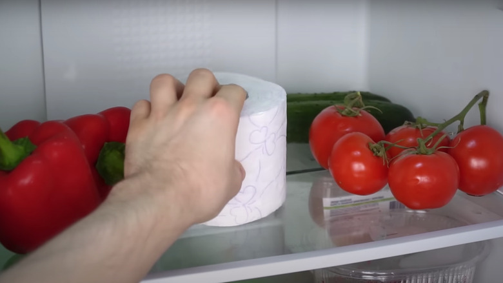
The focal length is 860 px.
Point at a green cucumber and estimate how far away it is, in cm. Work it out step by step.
Position in the image: (315, 107)
Opposite edges: (287, 120), (411, 112)
Apparent span = sqrt((411 - 287)^2 + (120 - 112)^2) = 124 px
Actual span ≈ 12.4 cm
Depth = focal length * actual span / apparent span = 860 * 12.4 / 124 = 86.0 cm
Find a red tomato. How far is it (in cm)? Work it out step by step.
Position in the image: (337, 129)
Opposite edges: (309, 140), (376, 119)
Apparent span = sqrt((376 - 309)^2 + (140 - 119)^2) = 70 px
Actual span ≈ 6.5 cm
Depth = focal length * actual span / apparent span = 860 * 6.5 / 70 = 79.9 cm
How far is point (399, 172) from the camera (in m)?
0.703
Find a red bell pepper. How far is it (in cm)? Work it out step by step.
Position in the image: (90, 133)
Opposite edges: (84, 114), (97, 159)
Apparent span = sqrt((97 - 84)^2 + (159 - 114)^2) = 47 px
Actual span ≈ 3.9 cm
Depth = focal length * actual span / apparent span = 860 * 3.9 / 47 = 71.4 cm
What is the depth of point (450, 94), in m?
0.822
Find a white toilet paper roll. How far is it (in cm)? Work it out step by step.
Position in the image: (257, 151)
Opposite edges: (253, 220), (262, 80)
Apparent span = sqrt((262 - 253)^2 + (220 - 80)^2) = 140 px
Actual span ≈ 11.3 cm
Depth = focal length * actual span / apparent span = 860 * 11.3 / 140 = 69.4 cm
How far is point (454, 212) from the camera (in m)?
0.750
